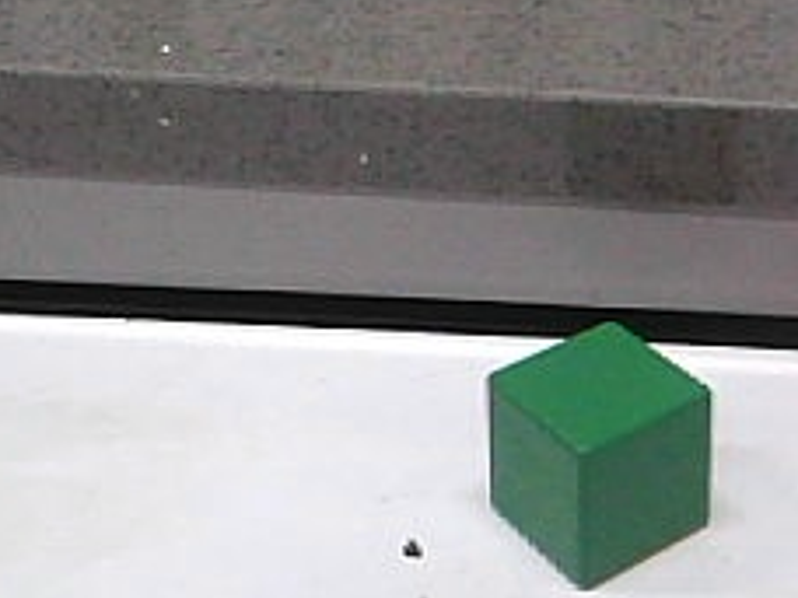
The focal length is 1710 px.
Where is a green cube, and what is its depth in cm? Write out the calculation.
Position in the image: (600, 424)
Endpoints: (551, 348), (653, 551)
Size in the image = √((653 - 551)² + (551 - 348)²) = 227 px
Physical size ≈ 6.5 cm
Distance = focal length · physical size / size in the image = 1710 · 6.5 / 227 = 49.0 cm
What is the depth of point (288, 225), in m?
0.594
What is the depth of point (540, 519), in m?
0.495
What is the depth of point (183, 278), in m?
0.609
